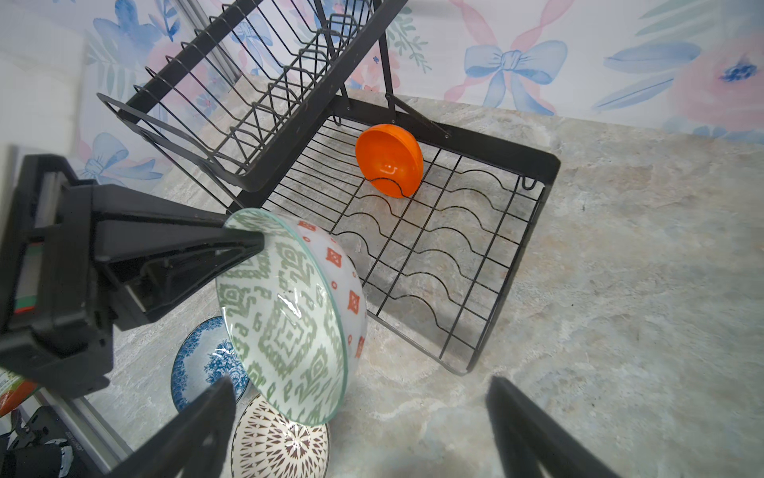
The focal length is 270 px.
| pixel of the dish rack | (x=496, y=142) |
